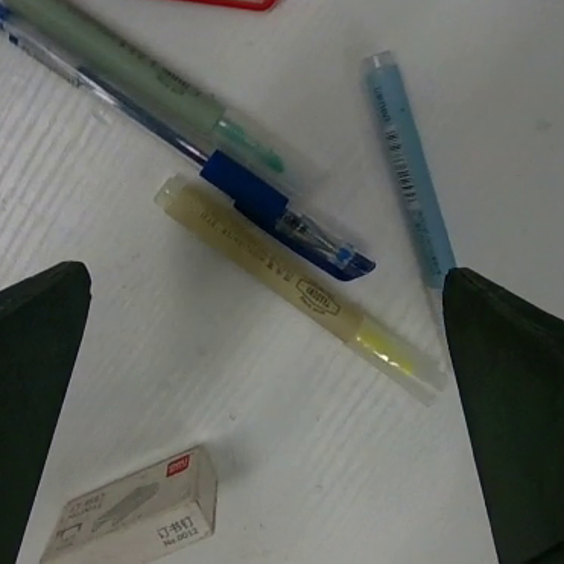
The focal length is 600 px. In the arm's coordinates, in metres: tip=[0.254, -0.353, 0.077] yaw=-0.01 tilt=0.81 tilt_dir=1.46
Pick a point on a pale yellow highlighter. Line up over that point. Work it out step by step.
Pale yellow highlighter: pixel (298, 291)
Where the gripper would land: (253, 247)
Gap right in the image ≈ 0.016 m
Gap up in the image ≈ -0.016 m
Image right, in the arm's axes = (cos(yaw), sin(yaw)) = (cos(-0.01), sin(-0.01)) = (1.000, -0.010)
Image up, in the arm's axes = (-sin(yaw), cos(yaw)) = (0.010, 1.000)
Move = gap right * image right + gap up * image up = 0.016 * (1.000, -0.010) + (-0.016) * (0.010, 1.000) = (0.016, -0.016) m
New position = tip + move = (0.254, -0.353) + (0.016, -0.016) = (0.270, -0.369) m
Distance to move = sqrt(0.016^2 + (-0.016)^2) = 0.023 m
Lined up before moving (within 0.02 m)? 0.023 >= 0.02, so no
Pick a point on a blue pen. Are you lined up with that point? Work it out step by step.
Blue pen: pixel (192, 152)
Where the gripper would land: (253, 247)
Gap right in the image ≈ -0.019 m
Gap up in the image ≈ 0.032 m
Image right, in the arm's axes = (cos(yaw), sin(yaw)) = (cos(-0.01), sin(-0.01)) = (1.000, -0.010)
Image up, in the arm's axes = (-sin(yaw), cos(yaw)) = (0.010, 1.000)
Move = gap right * image right + gap up * image up = -0.019 * (1.000, -0.010) + 0.032 * (0.010, 1.000) = (-0.019, 0.032) m
New position = tip + move = (0.254, -0.353) + (-0.019, 0.032) = (0.235, -0.321) m
Distance to move = sqrt((-0.019)^2 + 0.032^2) = 0.037 m
Lined up (within 0.02 m)? 0.037 >= 0.02, so no
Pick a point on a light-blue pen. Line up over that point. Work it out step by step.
Light-blue pen: pixel (411, 169)
Where the gripper would land: (253, 247)
Gap right in the image ≈ 0.053 m
Gap up in the image ≈ 0.026 m
Image right, in the arm's axes = (cos(yaw), sin(yaw)) = (cos(-0.01), sin(-0.01)) = (1.000, -0.010)
Image up, in the arm's axes = (-sin(yaw), cos(yaw)) = (0.010, 1.000)
Move = gap right * image right + gap up * image up = 0.053 * (1.000, -0.010) + 0.026 * (0.010, 1.000) = (0.053, 0.025) m
New position = tip + move = (0.254, -0.353) + (0.053, 0.025) = (0.307, -0.328) m
Distance to move = sqrt(0.053^2 + 0.025^2) = 0.059 m
Lined up before moving (within 0.02 m)? 0.059 >= 0.02, so no
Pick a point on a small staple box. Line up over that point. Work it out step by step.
Small staple box: pixel (131, 511)
Where the gripper would land: (253, 247)
Gap right in the image ≈ -0.040 m
Gap up in the image ≈ -0.084 m
Image right, in the arm's axes = (cos(yaw), sin(yaw)) = (cos(-0.01), sin(-0.01)) = (1.000, -0.010)
Image up, in the arm's axes = (-sin(yaw), cos(yaw)) = (0.010, 1.000)
Move = gap right * image right + gap up * image up = -0.040 * (1.000, -0.010) + (-0.084) * (0.010, 1.000) = (-0.041, -0.084) m
New position = tip + move = (0.254, -0.353) + (-0.041, -0.084) = (0.213, -0.437) m
Distance to move = sqrt((-0.041)^2 + (-0.084)^2) = 0.093 m
Lined up before moving (within 0.02 m)? 0.093 >= 0.02, so no
